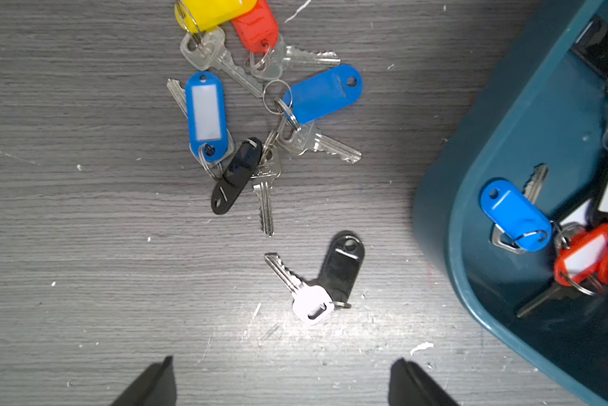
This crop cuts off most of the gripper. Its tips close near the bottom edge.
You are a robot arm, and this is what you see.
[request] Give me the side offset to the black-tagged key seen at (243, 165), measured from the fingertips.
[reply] Left 18 mm
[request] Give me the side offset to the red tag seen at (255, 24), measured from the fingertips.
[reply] Left 11 mm
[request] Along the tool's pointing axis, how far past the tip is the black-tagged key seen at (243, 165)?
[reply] 102 mm
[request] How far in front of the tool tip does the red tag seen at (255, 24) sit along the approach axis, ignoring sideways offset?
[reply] 133 mm
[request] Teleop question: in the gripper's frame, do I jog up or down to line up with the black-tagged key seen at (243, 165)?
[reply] Up
